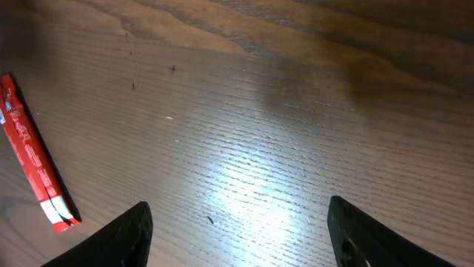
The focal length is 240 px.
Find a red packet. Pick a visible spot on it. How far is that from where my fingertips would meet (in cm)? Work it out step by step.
Where the fingertips would meet: pixel (234, 220), depth ~ 9.5 cm
Red packet: pixel (32, 156), depth ~ 22.5 cm
Ahead = object depth - fingertip depth = 22.5 - 9.5 = 13.0 cm
Right of the fingertips ~ -19.2 cm
Down from the fingertips ~ -1.2 cm
Distance = sqrt(ahead**2 + right**2 + down**2) = sqrt(13.0**2 + (-19.2)**2 + (-1.2)**2) = 23.2 cm
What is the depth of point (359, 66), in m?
0.131
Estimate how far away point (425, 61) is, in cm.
12.1
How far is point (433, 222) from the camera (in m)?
0.136
